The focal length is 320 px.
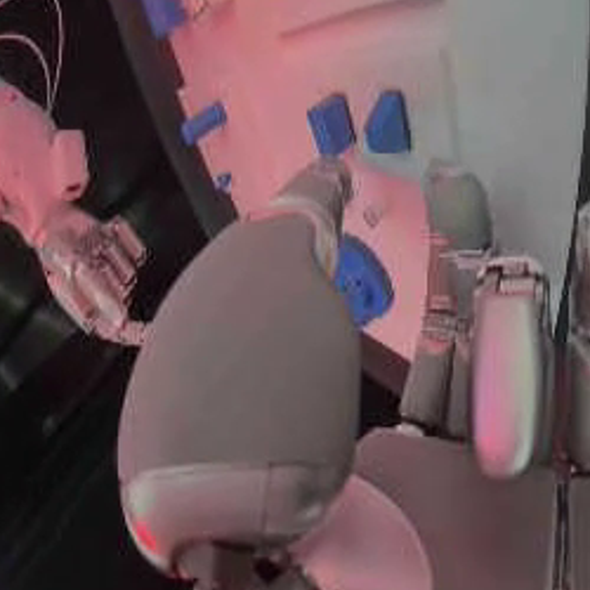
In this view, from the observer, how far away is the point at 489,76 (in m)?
0.09

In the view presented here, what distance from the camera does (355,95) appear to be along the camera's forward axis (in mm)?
140

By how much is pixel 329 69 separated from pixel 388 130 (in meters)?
0.05

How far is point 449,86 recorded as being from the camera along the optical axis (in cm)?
10.2

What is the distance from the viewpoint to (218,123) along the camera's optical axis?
10.09 inches

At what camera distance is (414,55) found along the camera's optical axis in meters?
0.10

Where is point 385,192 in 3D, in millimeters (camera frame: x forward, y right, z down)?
(172, 51, -47)

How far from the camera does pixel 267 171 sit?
268mm

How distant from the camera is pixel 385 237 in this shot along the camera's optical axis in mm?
198

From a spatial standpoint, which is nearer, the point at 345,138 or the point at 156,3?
the point at 345,138

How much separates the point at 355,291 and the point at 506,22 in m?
0.18

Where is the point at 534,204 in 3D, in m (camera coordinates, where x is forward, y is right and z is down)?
(0.101, 0.096, -0.028)

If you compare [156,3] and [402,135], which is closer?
[402,135]

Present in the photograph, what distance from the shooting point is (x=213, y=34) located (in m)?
0.22

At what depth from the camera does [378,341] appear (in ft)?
0.96

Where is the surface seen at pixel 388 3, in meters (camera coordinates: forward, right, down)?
(0.103, 0.033, -0.095)

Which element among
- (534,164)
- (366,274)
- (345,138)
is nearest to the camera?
(534,164)

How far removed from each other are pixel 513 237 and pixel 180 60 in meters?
0.34

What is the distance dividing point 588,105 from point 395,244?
13.5 centimetres

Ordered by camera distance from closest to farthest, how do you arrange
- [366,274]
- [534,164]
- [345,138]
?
[534,164] → [345,138] → [366,274]

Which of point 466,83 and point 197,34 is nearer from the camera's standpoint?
point 466,83

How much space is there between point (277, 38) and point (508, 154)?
0.461 ft

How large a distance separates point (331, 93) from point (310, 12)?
3.5 cm
